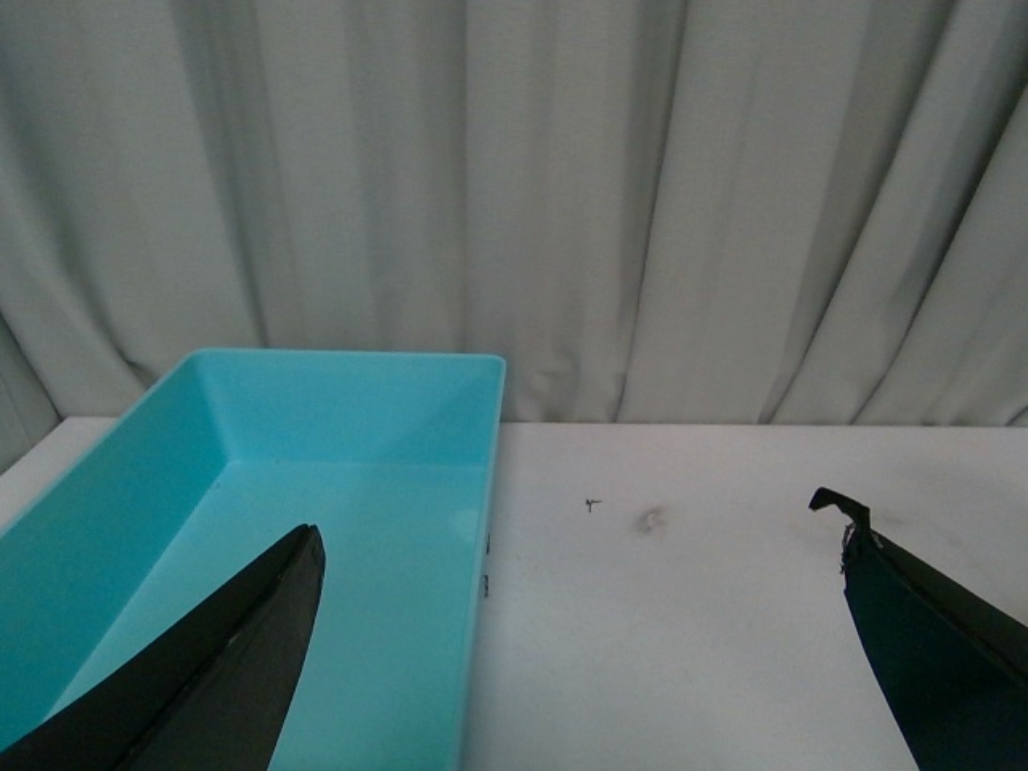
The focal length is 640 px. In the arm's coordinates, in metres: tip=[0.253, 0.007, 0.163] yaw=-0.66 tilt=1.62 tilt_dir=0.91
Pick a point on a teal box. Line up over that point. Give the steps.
Teal box: pixel (323, 484)
Going straight down, the gripper lands: below the picture
Error right in the picture ≈ -0.153 m
Error up in the picture ≈ 0.339 m
Picture right, in the arm's axes = (cos(yaw), sin(yaw)) = (cos(-0.66), sin(-0.66)) = (0.790, -0.613)
Picture up, in the arm's axes = (-sin(yaw), cos(yaw)) = (0.613, 0.790)
Move = error right · picture right + error up · picture up = -0.153 · (0.790, -0.613) + 0.339 · (0.613, 0.790) = (0.087, 0.362) m
Goal = tip + move = (0.253, 0.007) + (0.087, 0.362) = (0.340, 0.369) m
Length of the move = √(0.087² + 0.362²) = 0.372 m
Lined up to begin with (within 0.02 m)? 0.372 ≥ 0.02, so no
